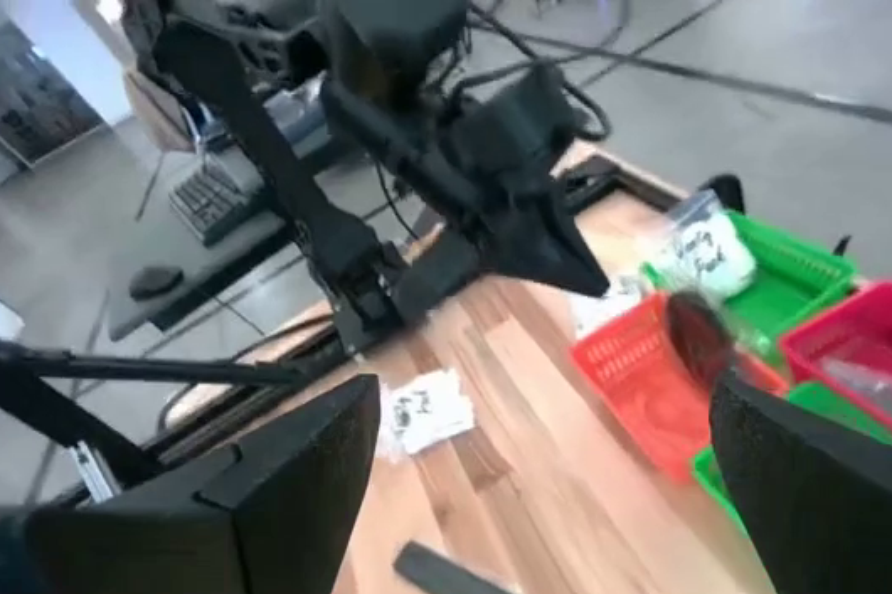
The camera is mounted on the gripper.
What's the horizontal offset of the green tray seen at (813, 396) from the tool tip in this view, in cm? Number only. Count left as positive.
-21.6

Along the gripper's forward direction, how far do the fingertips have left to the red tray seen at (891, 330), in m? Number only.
0.298

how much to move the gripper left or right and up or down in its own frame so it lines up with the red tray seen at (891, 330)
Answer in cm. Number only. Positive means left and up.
(-30.4, -11.5)

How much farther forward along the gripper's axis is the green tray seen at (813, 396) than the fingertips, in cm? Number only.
24.0

